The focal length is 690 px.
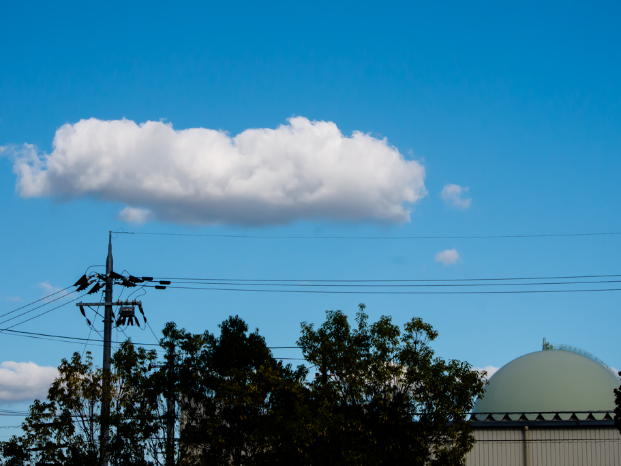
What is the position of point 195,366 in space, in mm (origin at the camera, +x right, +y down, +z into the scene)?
(-4795, 5567, 28490)

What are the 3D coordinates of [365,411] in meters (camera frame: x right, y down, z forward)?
(1.80, 5.90, 22.70)

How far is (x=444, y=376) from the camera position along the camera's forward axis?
22.5 m

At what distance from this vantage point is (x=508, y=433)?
4087cm

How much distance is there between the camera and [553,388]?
48800 millimetres

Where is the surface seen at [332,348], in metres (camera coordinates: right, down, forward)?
(0.75, 3.87, 22.92)

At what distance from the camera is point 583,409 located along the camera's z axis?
47.5 meters

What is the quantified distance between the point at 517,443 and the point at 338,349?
2277cm

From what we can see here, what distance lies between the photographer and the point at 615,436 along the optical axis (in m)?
41.2

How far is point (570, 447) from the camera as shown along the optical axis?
40.6m

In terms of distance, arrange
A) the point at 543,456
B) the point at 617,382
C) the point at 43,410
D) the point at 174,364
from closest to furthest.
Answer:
the point at 43,410
the point at 174,364
the point at 543,456
the point at 617,382

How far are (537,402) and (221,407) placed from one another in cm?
2920

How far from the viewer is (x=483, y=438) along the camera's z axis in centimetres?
4069

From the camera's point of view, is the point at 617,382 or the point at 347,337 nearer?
the point at 347,337

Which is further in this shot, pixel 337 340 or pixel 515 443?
pixel 515 443

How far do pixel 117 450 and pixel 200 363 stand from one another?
6799mm

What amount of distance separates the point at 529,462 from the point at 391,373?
2230 cm

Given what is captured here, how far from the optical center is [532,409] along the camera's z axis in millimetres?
47834

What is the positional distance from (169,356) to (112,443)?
239 inches

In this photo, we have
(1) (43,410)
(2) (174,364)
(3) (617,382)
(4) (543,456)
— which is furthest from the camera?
(3) (617,382)

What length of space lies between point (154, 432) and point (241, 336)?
30.0ft

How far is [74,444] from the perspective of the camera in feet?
71.8
